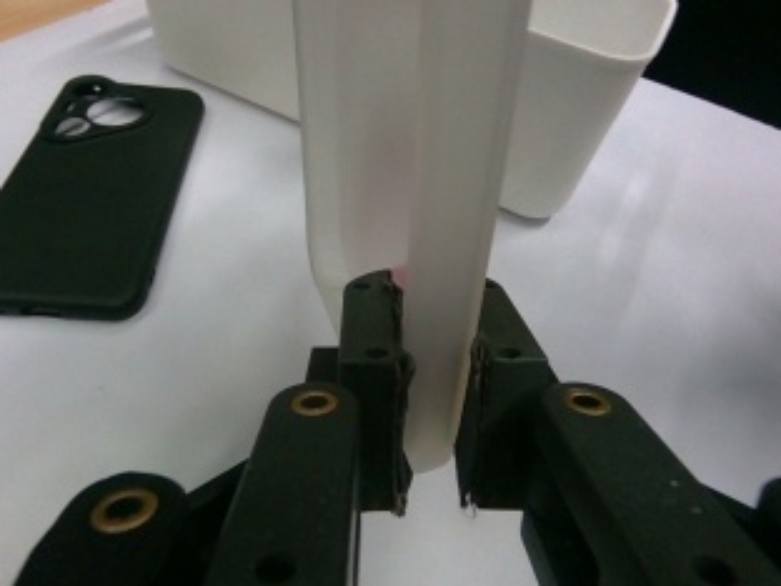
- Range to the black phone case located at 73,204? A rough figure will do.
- 24 centimeters
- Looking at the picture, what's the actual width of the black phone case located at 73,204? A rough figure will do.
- 8 centimeters
